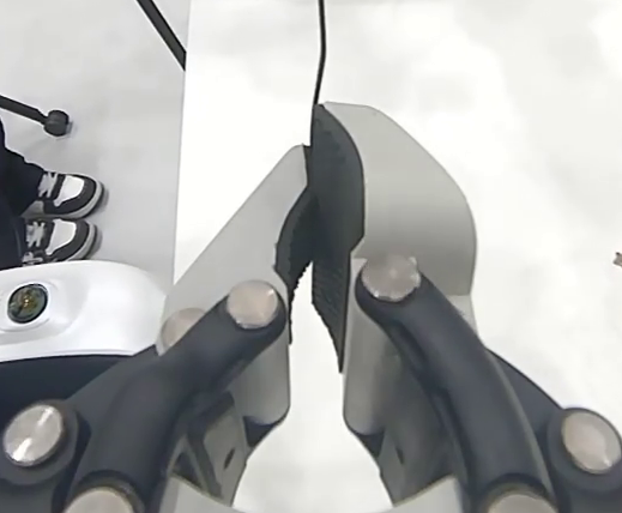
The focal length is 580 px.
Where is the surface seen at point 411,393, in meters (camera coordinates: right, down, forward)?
(0.012, 0.017, 0.079)

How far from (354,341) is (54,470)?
38mm

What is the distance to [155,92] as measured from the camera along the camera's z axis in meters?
1.19

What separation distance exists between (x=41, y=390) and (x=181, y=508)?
2.132 feet

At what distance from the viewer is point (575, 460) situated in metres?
0.07

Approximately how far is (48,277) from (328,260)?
629 mm

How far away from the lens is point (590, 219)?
0.972 ft

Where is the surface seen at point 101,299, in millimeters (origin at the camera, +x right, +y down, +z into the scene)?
(-222, 43, 644)

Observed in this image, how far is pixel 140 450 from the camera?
71mm

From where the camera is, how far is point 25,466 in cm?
7.3

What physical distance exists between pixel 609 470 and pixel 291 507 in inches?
9.37

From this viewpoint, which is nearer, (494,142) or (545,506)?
(545,506)

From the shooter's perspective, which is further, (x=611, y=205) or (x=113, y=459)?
(x=611, y=205)

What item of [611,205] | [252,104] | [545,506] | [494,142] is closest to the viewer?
[545,506]

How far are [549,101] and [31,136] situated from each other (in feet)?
3.88

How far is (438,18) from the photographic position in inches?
14.54

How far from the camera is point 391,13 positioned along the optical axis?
38.2 centimetres

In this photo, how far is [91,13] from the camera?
1358 millimetres

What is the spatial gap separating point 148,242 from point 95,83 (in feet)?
1.50

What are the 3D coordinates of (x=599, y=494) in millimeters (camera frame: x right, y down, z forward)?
(30, 25, 69)

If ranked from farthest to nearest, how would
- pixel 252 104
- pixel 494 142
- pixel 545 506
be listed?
pixel 252 104
pixel 494 142
pixel 545 506

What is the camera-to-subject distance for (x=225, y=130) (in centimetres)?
38.2
